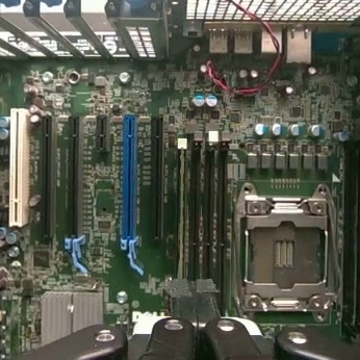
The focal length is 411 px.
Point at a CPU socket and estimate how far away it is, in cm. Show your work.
Position in the image: (285, 246)
Opposite edges: (285, 311), (287, 196)
Size in pixels = sqrt((287 - 285)^2 + (311 - 196)^2) = 115 px
Actual size: about 8.5 cm
Depth = focal length * actual size / size in pixels = 411 * 8.5 / 115 = 30.4 cm
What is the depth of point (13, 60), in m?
0.31
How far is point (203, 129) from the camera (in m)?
0.31
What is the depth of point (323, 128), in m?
0.31
